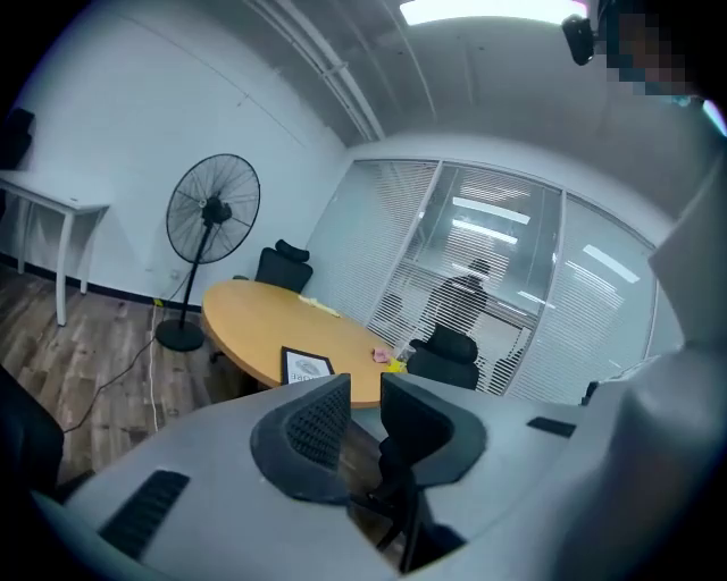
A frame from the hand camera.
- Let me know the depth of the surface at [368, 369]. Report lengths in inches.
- Somewhere near 23.9 inches.
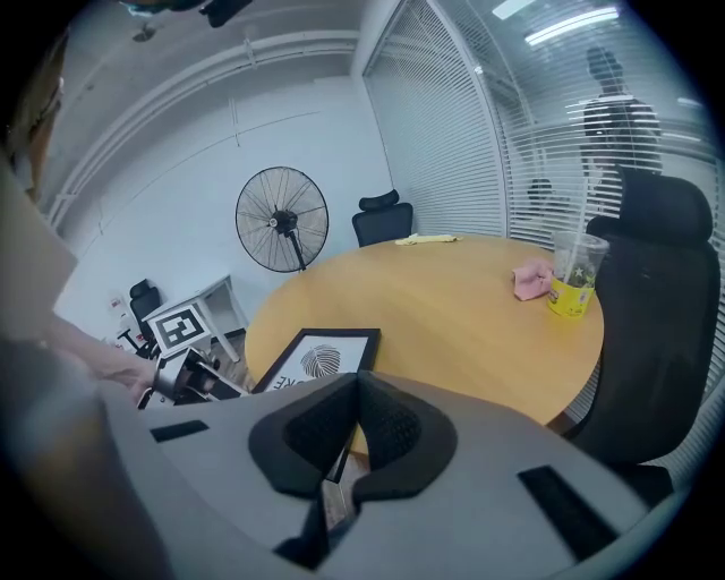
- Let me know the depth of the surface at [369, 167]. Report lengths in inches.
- Somewhere near 58.2 inches.
